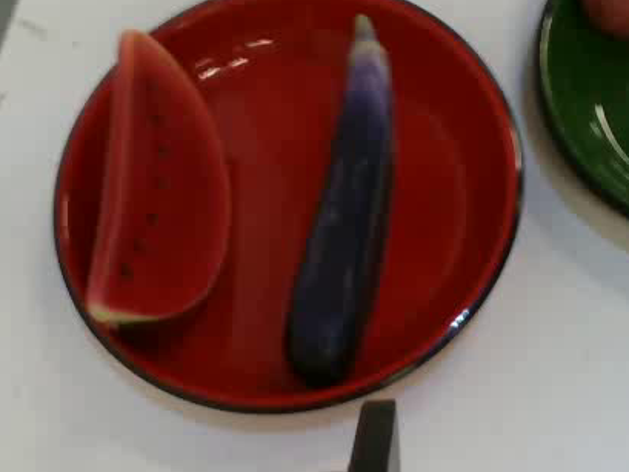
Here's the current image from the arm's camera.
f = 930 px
Query: Planning a pinch grasp on the purple eggplant: how wide is it (inches)?
Result: Something like 1.4 inches.
Query: Which is nearest the camera out of the purple eggplant and the red plate?
Result: That would be the purple eggplant.
Query: Give the true size of the purple eggplant along its longest axis. Give it in inches.
Result: Roughly 6.9 inches at its longest.
